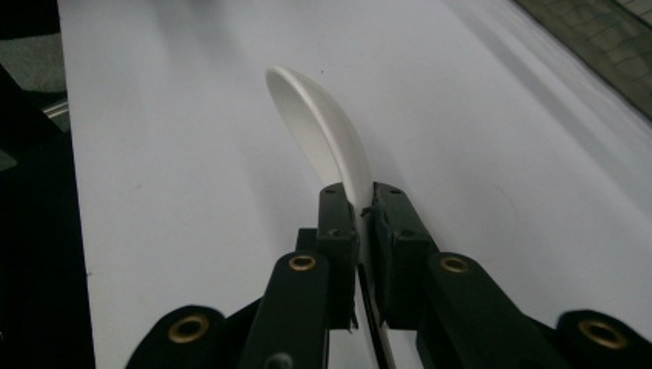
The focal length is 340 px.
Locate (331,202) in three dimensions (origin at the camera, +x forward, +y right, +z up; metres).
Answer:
(0.092, 0.002, -0.005)

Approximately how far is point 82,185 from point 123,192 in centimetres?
2.7

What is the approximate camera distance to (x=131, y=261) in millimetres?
157

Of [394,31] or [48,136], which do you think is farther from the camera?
[48,136]

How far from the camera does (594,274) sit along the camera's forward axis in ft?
0.42

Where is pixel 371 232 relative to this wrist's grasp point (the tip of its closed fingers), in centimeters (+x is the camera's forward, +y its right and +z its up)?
(-2.0, 0.4, -0.7)

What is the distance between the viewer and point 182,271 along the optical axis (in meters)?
0.15

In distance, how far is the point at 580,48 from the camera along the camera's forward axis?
16.4cm

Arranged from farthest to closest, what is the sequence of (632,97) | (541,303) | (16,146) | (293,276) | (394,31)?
(16,146) → (394,31) → (632,97) → (541,303) → (293,276)

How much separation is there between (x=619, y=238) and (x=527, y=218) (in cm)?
3.3

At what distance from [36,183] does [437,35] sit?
29.9 cm

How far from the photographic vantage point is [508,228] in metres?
0.14

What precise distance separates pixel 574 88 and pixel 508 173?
0.06 m

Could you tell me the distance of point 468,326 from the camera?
2.06 inches

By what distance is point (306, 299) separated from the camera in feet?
0.19

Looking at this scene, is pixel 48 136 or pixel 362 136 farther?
pixel 48 136

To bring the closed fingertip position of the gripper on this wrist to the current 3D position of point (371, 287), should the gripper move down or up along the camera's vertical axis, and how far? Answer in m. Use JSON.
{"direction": "down", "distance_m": 0.020}

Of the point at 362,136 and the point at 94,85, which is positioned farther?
the point at 94,85

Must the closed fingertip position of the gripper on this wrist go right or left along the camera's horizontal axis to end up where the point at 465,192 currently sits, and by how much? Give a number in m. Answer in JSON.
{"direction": "right", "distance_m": 0.053}

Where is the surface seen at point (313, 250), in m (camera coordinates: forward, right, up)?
(0.080, -0.003, -0.016)

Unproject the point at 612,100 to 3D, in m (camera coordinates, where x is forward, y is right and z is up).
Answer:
(0.157, 0.136, 0.040)

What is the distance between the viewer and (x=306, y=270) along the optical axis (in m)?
0.07

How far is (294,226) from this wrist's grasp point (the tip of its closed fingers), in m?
0.05

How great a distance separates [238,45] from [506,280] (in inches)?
7.66

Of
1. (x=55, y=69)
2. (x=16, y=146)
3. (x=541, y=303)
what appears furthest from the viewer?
(x=55, y=69)

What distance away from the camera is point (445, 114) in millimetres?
167

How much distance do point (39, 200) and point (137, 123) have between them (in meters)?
0.12
